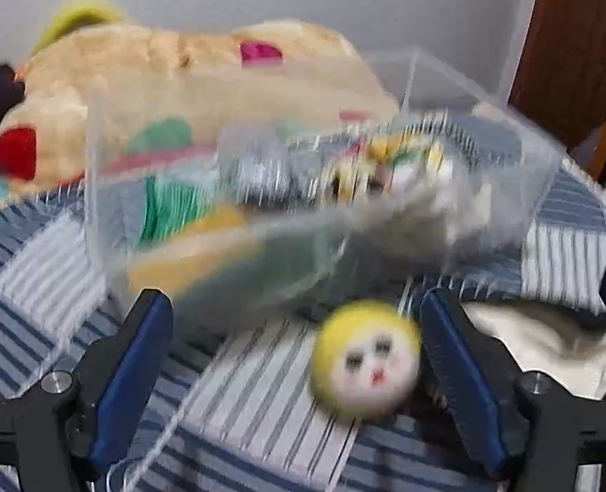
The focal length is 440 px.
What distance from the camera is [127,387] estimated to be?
8.3cm

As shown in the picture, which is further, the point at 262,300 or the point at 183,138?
the point at 183,138

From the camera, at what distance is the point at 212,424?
18.0cm

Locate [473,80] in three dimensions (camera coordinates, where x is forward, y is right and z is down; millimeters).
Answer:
(2126, 948, -888)

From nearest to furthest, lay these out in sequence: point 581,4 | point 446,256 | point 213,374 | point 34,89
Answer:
point 213,374, point 446,256, point 34,89, point 581,4

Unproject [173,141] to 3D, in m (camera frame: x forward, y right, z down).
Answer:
(0.297, -0.094, -0.074)

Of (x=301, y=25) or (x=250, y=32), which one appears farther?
(x=301, y=25)

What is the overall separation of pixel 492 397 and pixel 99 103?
26.0 centimetres

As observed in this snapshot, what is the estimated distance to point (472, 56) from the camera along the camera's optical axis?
2006 millimetres

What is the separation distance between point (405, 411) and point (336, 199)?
0.359 feet

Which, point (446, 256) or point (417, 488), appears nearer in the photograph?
point (417, 488)

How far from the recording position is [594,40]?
5.181 feet

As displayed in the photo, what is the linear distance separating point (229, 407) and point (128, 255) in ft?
0.276

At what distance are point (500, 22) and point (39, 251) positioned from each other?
2.414 m

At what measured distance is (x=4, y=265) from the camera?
22.7cm

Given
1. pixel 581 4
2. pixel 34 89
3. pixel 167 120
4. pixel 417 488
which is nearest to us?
pixel 417 488

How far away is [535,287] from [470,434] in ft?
0.657

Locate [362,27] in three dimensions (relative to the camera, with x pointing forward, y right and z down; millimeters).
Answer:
(1654, 259, -915)

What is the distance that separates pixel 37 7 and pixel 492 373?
5.151ft

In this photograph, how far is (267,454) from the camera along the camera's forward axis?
172mm

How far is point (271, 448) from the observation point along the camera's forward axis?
0.174 meters

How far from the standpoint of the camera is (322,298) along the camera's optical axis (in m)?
0.224

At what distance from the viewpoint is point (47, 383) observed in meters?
0.073
